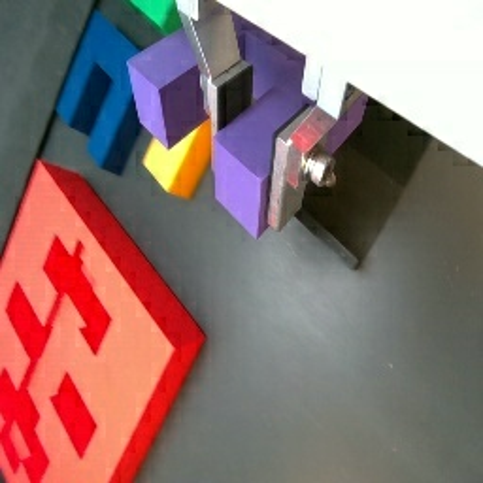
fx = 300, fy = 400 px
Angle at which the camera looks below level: 66 deg
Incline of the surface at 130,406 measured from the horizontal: 0 deg
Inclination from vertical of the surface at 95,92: 0 deg
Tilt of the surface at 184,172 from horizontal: 90 deg
